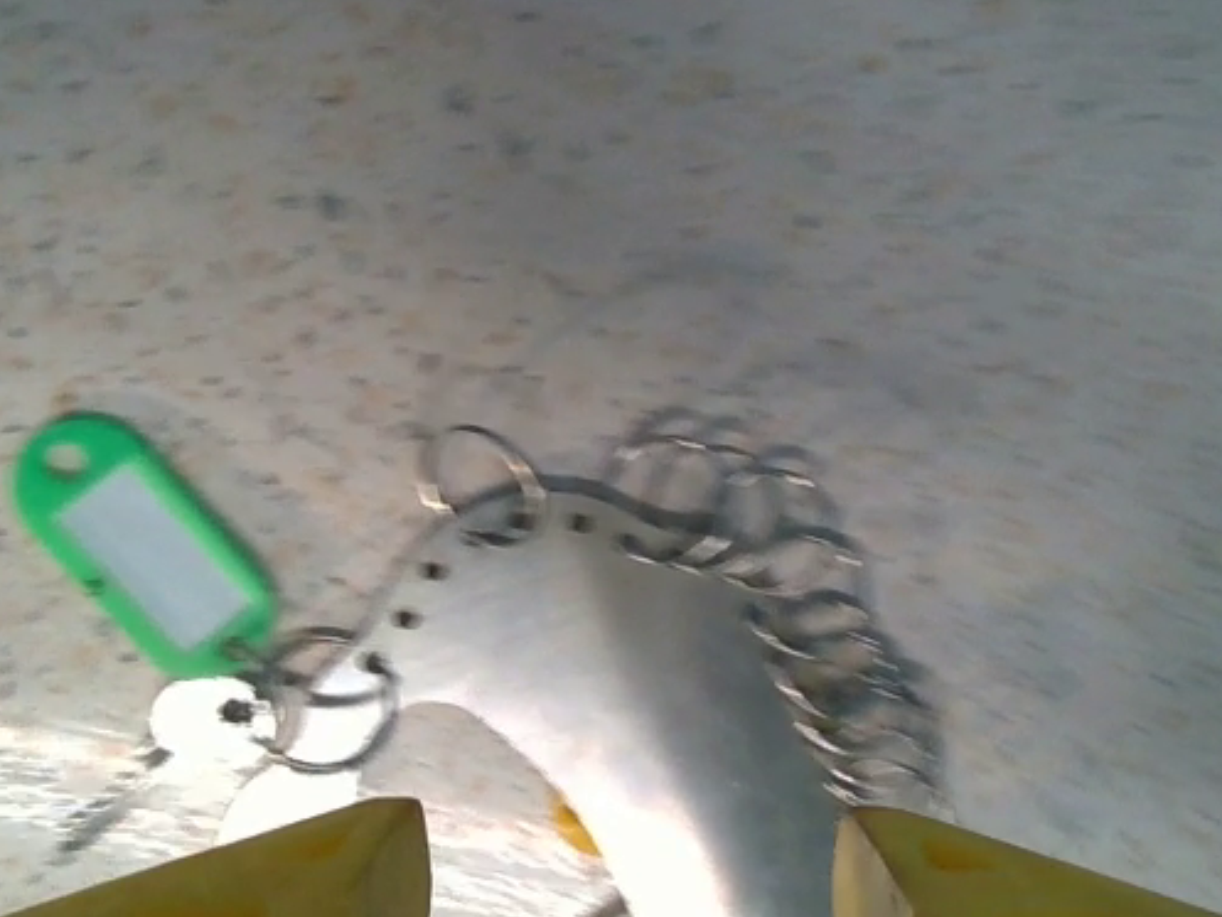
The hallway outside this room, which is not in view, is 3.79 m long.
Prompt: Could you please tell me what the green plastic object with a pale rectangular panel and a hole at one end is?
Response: A key tag

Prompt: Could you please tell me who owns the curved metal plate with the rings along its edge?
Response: I'm sorry, but the photo doesn't show who owns the metal plate.

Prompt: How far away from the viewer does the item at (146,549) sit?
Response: I'd say 0.155 meters.

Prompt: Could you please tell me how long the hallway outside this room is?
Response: The hallway outside this room is 3.79 m long.

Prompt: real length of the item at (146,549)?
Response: close to 0.050 meters

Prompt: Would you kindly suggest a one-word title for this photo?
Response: Rings

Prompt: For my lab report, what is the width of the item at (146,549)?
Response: Probably around 0.023 meters.

